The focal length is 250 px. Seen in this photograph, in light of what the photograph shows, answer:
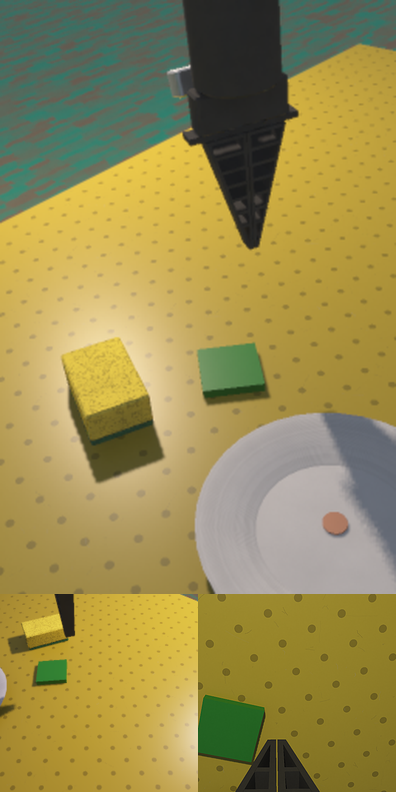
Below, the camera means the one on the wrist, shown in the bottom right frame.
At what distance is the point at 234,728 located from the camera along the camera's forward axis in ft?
0.795

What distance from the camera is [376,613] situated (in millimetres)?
235

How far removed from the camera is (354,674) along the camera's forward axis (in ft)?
0.823

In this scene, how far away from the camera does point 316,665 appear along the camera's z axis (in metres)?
0.243

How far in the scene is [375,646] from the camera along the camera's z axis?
0.245 m

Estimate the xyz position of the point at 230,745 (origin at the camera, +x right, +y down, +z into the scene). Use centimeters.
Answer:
(-6.7, 5.2, 24.7)

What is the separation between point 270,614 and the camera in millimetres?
223

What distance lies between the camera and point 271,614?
0.730ft

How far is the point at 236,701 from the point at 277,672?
0.161 feet

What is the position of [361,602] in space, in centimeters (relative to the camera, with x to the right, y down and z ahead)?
(5.7, -8.0, 23.0)

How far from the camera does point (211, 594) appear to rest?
211mm

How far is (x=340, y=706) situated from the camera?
10.23 inches

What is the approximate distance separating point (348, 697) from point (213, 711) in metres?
0.133

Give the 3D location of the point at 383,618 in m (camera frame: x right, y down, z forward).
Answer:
(0.078, -0.068, 0.237)
